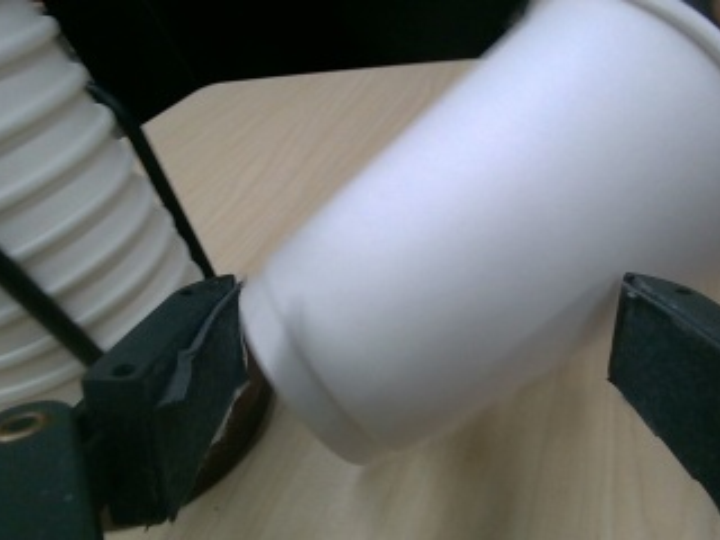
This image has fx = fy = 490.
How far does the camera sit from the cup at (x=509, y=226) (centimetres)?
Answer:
11.0cm
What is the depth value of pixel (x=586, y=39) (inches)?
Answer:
4.4in
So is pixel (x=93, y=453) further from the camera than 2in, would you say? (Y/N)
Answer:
Y
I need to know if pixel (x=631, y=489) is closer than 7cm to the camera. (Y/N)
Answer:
N
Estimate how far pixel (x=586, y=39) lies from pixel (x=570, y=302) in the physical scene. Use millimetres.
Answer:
62mm
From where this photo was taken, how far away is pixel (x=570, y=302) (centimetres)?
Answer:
11.4cm
